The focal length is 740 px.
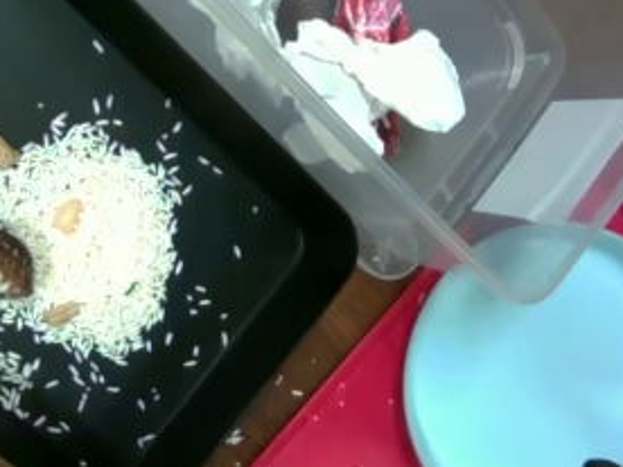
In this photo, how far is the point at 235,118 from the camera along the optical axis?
0.35 metres

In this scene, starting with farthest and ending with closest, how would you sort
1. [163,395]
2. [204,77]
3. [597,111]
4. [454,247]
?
[597,111] → [163,395] → [204,77] → [454,247]

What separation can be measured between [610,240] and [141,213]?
0.987ft

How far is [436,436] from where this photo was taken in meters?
0.44

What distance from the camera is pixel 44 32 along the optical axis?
32.7 centimetres

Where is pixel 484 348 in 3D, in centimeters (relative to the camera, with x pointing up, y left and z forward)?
(-6.9, -10.1, 45.0)

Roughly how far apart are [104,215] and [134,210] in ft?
0.05

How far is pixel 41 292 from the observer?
12.99 inches

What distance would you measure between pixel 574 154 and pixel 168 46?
20.6 centimetres

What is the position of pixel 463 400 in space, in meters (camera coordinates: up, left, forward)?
(-0.099, -0.088, 0.446)

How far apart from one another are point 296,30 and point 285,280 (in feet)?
0.42

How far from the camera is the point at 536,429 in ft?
1.55

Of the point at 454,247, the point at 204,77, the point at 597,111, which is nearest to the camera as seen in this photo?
the point at 454,247

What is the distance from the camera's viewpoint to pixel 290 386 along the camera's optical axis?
1.305 feet

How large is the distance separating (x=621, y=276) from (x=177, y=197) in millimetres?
302

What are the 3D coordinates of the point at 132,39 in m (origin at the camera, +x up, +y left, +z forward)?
(0.090, 0.084, 0.335)

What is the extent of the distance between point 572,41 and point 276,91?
22.3 cm

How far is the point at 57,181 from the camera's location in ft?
1.09

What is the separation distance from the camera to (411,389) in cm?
42.3

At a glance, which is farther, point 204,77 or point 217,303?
point 217,303

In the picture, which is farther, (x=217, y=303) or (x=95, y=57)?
(x=217, y=303)

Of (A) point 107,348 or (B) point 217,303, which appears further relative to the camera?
(B) point 217,303

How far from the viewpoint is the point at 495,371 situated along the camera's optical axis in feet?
1.49
